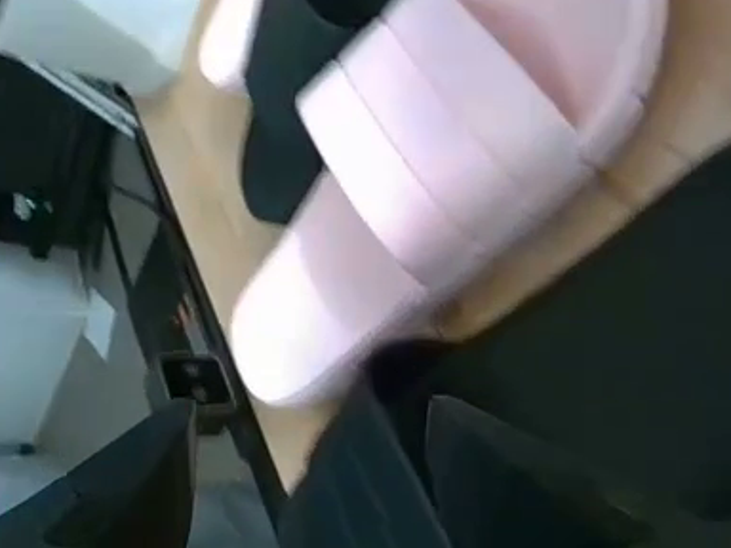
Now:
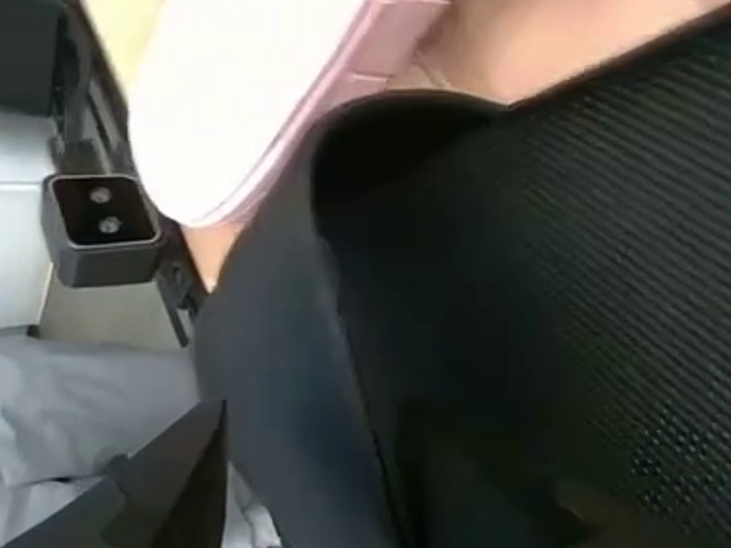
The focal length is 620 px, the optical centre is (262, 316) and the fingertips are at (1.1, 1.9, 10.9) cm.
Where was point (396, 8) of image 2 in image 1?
[422, 302]
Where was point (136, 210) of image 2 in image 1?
[218, 383]
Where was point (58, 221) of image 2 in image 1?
[161, 386]
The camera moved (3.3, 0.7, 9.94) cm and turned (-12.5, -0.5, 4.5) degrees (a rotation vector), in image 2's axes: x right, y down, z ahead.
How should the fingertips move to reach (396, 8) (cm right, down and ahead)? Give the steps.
In image 1: (422, 302)
Lens distortion: small
With the camera's turn undone = (422, 302) rotated by (12.5, 0.5, -4.5) degrees = (426, 150)
Parallax in y = 150 - 8 = 142 px
Pixels from centre = 150 - 316 = -166 px
Depth = (focal length * move down - pixels from centre * move ahead) / parallax = (620 * 0.7 - (-166) * 9.94) / 142 = (434 - (-1650.04)) / 142 = 2084.04 / 142 = 14.7 cm
Right of the camera = (x - centre x) * depth / focal length = (396 - 262) * 14.7 / 620 = 3.2 cm
Down from the camera = (y - centre y) * depth / focal length = (8 - 316) * 14.7 / 620 = -7.3 cm
From the fingertips = (right, down, depth) - fingertips = (3.2, -7.3, 14.7) - (1.1, 1.9, 10.9) = (2.1, -9.2, 3.8) cm
Between the fingers? no
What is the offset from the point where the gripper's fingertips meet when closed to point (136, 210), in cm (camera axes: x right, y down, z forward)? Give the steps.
In image 1: (218, 383)
Lens distortion: small
With the camera's turn undone = (218, 383) rotated by (12.5, 0.5, -4.5) degrees = (224, 250)
Parallax in x = 224 - 136 = 88 px
Pixels from centre = 224 - 262 = -38 px
Depth = (focal length * move right - pixels from centre * move ahead) / parallax = (620 * 3.3 - (-38) * 9.94) / 88 = (2046 - (-377.72)) / 88 = 2423.72 / 88 = 27.5 cm
Right of the camera = (x - centre x) * depth / focal length = (136 - 262) * 27.5 / 620 = -5.6 cm
Down from the camera = (y - centre y) * depth / focal length = (210 - 316) * 27.5 / 620 = -4.7 cm
From the fingertips = (right, down, depth) - fingertips = (-5.6, -4.7, 27.5) - (1.1, 1.9, 10.9) = (-6.7, -6.6, 16.6) cm
Between the fingers? no
